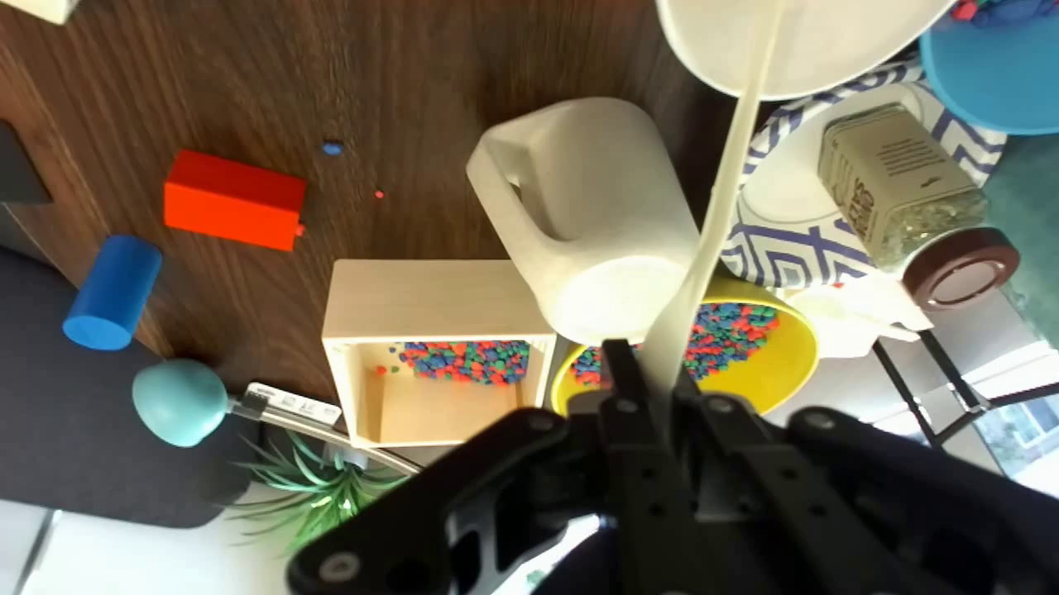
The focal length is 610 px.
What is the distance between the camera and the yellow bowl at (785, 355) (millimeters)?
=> 444
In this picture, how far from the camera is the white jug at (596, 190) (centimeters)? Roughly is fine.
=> 27
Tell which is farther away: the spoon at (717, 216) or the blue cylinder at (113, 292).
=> blue cylinder
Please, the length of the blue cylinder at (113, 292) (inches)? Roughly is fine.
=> 3
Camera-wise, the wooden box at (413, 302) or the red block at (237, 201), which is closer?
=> red block
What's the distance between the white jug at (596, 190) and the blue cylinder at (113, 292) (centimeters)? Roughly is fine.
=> 27
